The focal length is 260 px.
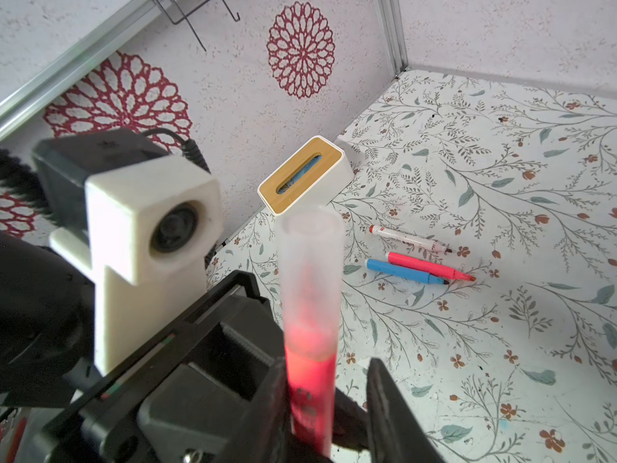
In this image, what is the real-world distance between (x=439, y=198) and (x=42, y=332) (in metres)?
0.450

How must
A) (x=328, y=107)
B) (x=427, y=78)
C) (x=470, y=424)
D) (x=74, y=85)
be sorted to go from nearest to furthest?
(x=470, y=424) < (x=74, y=85) < (x=427, y=78) < (x=328, y=107)

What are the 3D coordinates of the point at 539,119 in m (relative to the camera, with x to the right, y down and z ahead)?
(0.382, -0.174, 0.393)

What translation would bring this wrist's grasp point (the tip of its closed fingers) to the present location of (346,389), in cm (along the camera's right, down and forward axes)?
(4.5, 14.4, 24.2)

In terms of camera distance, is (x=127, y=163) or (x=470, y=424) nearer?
(x=127, y=163)

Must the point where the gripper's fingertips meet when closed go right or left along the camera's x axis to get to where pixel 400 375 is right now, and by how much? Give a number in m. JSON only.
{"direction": "right", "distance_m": 0.108}

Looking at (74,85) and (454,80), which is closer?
(74,85)

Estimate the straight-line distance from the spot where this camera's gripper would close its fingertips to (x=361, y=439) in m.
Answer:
0.029

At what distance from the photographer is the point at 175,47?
0.465 m

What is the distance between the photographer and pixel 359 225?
1.510 feet

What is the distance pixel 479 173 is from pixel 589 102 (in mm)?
193

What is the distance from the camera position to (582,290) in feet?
0.873

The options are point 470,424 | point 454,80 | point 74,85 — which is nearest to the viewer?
point 470,424

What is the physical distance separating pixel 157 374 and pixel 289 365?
0.063 m

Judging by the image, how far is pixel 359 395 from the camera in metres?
0.327

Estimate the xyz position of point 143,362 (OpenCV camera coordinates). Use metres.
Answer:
(-0.068, 0.051, 0.115)

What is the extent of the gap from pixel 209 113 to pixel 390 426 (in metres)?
0.594

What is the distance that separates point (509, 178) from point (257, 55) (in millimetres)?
513

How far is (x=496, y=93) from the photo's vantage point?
0.460m

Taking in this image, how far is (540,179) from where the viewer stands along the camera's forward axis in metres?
0.345

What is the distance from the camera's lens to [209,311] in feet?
0.459

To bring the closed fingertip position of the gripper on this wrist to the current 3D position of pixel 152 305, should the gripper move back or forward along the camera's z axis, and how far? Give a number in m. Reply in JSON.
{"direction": "forward", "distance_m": 0.019}

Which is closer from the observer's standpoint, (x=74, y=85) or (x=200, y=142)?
(x=74, y=85)

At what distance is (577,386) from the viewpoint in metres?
0.235

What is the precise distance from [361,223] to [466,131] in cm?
25.3

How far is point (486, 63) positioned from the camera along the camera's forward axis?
509mm

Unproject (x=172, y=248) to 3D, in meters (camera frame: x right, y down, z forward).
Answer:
(-0.045, 0.005, 0.091)
